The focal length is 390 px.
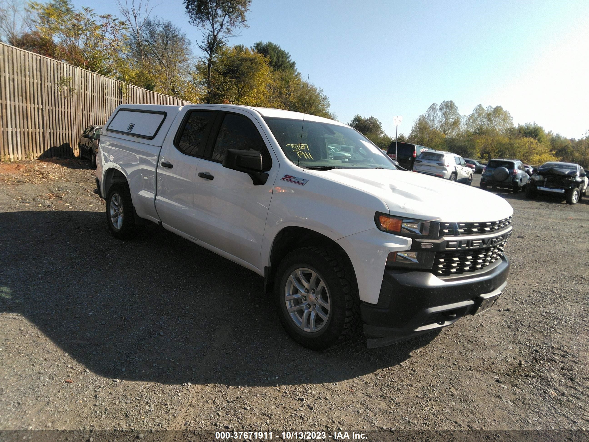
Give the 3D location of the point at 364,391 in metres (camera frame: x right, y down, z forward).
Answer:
(0.51, 1.25, 2.88)

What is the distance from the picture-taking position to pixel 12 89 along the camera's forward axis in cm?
1086

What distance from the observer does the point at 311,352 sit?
329 centimetres

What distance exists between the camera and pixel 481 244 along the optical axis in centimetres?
304

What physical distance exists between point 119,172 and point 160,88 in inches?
983

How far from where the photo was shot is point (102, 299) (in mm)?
3953

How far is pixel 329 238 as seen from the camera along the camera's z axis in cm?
313

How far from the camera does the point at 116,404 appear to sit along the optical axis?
2.51 m

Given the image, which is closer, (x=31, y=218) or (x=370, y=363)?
(x=370, y=363)

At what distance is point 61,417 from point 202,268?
9.05 feet

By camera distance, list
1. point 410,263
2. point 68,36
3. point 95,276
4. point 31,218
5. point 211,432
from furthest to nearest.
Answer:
point 68,36
point 31,218
point 95,276
point 410,263
point 211,432

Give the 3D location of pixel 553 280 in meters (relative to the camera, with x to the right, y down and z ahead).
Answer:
(3.79, 0.86, 5.75)

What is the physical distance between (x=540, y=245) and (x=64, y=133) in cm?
1415

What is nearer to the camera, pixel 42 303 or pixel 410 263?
pixel 410 263

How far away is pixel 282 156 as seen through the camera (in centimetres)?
360

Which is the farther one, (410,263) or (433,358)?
(433,358)

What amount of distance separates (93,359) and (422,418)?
2.42m

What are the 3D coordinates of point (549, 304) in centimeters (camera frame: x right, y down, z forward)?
(311, 101, 479)

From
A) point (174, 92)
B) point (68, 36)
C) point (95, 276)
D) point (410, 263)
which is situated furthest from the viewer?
point (174, 92)

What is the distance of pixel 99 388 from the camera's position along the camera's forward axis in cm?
266

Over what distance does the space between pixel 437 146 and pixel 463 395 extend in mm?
79190

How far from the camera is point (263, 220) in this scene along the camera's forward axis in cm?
355

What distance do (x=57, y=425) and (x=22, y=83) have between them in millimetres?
12158
